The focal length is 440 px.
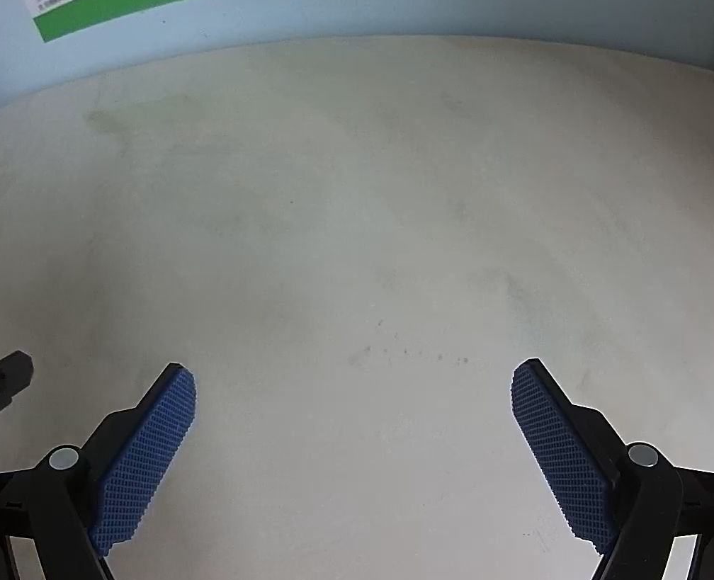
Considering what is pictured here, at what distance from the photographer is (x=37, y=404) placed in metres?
0.217

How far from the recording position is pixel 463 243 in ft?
0.794

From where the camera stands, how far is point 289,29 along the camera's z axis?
0.439 meters

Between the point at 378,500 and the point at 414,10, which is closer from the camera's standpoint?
the point at 378,500

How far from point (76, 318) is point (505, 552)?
28.4 centimetres

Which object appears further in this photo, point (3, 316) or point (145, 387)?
point (3, 316)

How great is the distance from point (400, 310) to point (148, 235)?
0.621 ft

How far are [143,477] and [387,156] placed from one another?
26.2 cm

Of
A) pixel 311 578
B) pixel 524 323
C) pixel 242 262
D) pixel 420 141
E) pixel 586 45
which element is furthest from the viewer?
pixel 586 45

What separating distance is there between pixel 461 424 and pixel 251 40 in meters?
0.485

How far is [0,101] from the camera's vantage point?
1.924ft

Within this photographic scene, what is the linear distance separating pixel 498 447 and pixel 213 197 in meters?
0.246

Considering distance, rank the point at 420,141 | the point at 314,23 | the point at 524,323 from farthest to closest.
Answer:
the point at 314,23 → the point at 420,141 → the point at 524,323

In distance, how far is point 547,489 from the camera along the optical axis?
160mm

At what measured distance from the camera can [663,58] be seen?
35.6 cm

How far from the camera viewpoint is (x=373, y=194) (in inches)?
10.81

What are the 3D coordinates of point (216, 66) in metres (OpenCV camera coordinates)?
(-0.160, -0.250, 0.430)

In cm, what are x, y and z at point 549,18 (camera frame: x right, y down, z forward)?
(20.7, -28.3, 36.4)

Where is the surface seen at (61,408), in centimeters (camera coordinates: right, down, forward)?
(-17.7, 7.6, 21.3)

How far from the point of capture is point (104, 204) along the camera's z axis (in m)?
0.318

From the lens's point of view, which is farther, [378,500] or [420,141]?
[420,141]

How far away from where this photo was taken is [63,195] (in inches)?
13.40

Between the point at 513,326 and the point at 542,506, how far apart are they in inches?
3.53
